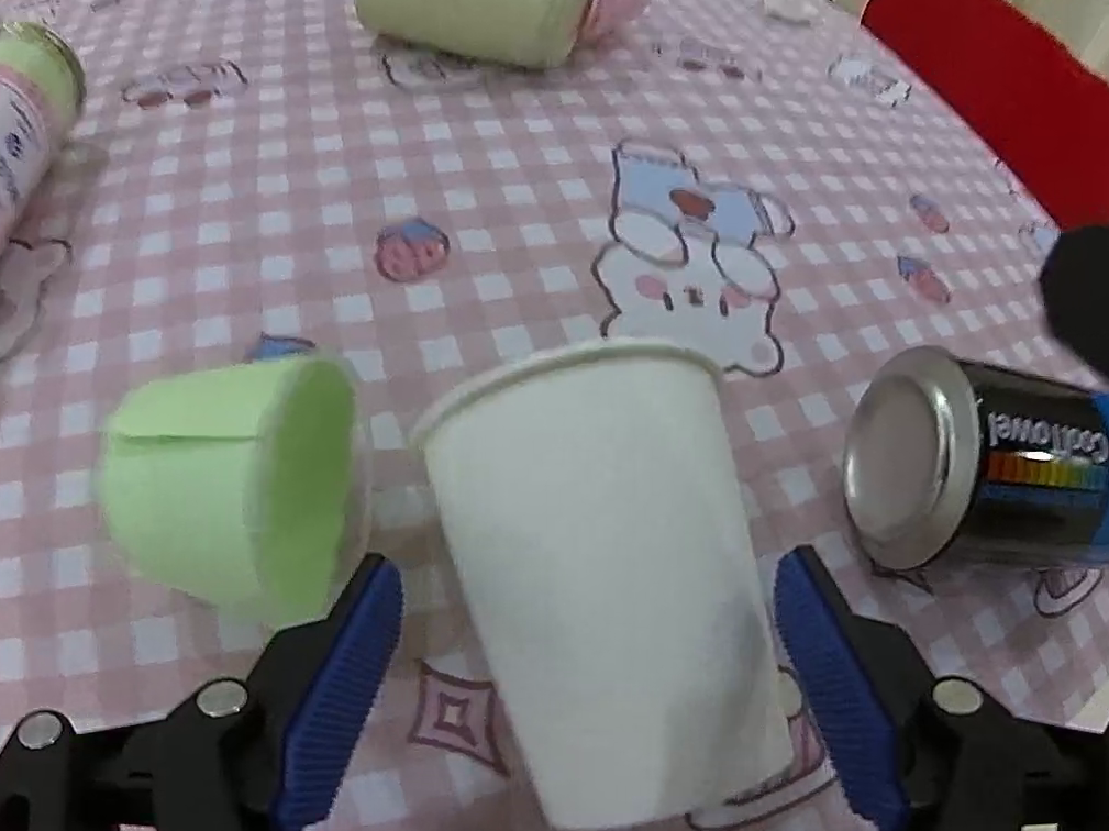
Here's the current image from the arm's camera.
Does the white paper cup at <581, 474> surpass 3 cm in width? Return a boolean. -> True
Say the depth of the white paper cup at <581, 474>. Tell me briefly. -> Looking through the camera, the white paper cup at <581, 474> is about 11.3 cm away.
